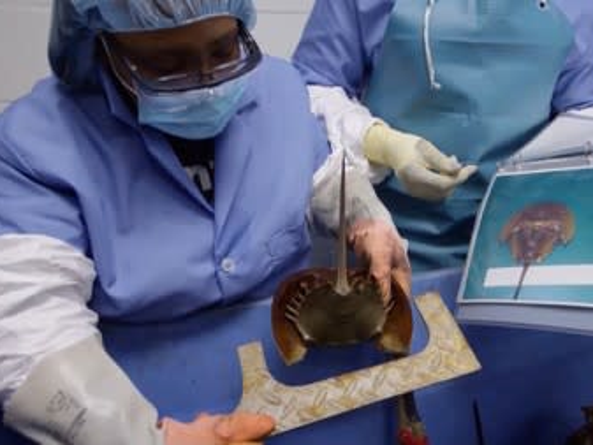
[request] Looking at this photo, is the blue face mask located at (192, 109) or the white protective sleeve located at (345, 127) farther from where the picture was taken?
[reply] The farther one is the white protective sleeve.
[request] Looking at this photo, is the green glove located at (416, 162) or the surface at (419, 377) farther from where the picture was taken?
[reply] The farther one is the green glove located at (416, 162).
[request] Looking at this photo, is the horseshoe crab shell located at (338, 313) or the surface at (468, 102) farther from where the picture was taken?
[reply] The farther one is the surface at (468, 102).
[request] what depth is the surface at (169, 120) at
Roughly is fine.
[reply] 114 cm or so.
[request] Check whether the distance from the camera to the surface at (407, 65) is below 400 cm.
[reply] yes
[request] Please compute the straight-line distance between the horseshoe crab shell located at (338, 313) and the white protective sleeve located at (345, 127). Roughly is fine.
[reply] It's about 37 cm.
